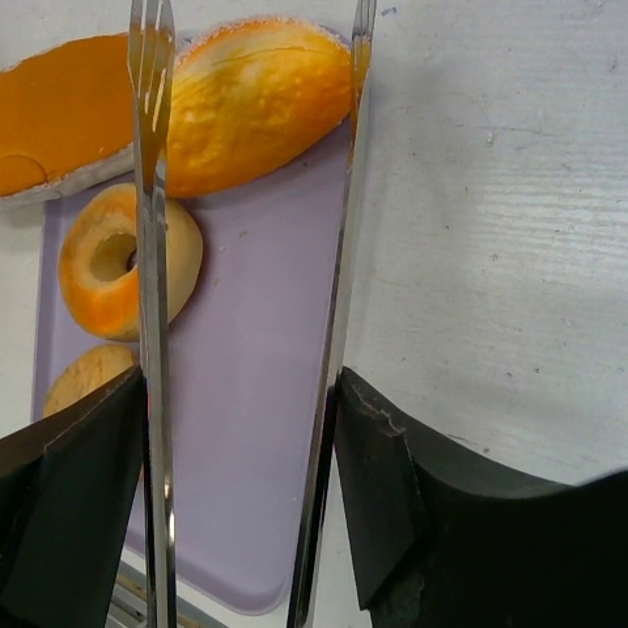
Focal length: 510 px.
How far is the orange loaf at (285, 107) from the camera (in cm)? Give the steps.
Physical size ≈ 7.7 cm
Endpoints: (172, 107), (348, 107)
Size in the image = 348 - 172 = 176 px
Depth = focal length × physical size / size in the image = 510 × 7.7 / 176 = 22.3 cm
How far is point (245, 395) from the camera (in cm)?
28.6
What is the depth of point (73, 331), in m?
0.35
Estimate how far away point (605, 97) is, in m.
0.19
